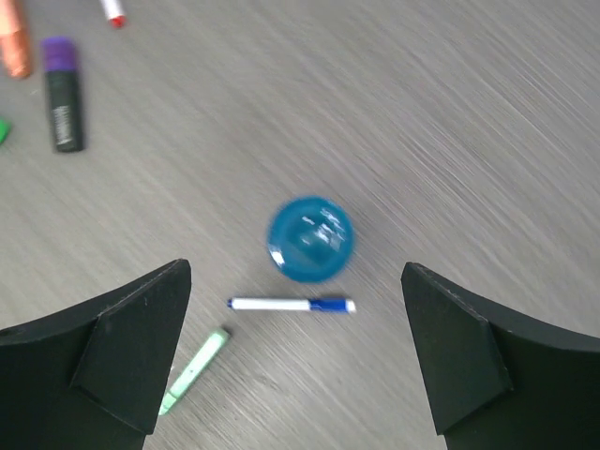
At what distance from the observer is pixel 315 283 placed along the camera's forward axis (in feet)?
1.089

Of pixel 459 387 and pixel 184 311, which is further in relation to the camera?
pixel 184 311

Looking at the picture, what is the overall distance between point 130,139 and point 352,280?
243mm

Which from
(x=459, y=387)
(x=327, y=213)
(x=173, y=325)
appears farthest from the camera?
(x=327, y=213)

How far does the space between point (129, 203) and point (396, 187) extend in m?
0.246

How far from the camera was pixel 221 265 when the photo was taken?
1.084ft

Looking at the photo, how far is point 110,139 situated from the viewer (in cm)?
33.9

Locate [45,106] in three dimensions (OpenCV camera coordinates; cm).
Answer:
(-23.9, -11.0, 33.9)

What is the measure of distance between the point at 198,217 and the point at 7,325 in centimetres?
18.8

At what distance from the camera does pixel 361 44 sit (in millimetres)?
361

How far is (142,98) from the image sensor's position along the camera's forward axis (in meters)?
0.345

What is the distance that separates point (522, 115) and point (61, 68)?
439 millimetres

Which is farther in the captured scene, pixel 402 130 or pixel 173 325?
pixel 402 130

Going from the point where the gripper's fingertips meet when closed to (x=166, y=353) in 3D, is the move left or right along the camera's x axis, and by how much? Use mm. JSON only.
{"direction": "left", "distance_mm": 43}

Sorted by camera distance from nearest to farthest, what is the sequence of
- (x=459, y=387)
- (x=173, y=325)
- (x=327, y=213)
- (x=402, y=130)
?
(x=459, y=387)
(x=173, y=325)
(x=327, y=213)
(x=402, y=130)

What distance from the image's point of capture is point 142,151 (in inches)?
13.34

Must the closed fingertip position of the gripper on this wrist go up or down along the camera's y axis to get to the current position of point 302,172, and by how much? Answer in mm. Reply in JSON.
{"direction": "up", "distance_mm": 66}

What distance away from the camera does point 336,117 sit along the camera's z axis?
351 mm

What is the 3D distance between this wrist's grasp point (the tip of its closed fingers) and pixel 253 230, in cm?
19.1

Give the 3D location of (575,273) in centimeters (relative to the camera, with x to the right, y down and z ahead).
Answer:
(26.0, 4.6, 34.4)

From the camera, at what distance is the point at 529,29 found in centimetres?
37.1

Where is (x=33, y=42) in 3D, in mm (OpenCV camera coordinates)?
(-255, -173, 346)

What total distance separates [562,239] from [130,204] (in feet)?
1.336

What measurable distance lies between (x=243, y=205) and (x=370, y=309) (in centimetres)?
15.0

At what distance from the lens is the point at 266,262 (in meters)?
0.333

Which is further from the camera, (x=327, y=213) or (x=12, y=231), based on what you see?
(x=12, y=231)

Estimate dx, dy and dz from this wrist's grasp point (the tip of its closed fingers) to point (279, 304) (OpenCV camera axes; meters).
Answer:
(-0.016, 0.052, 0.173)
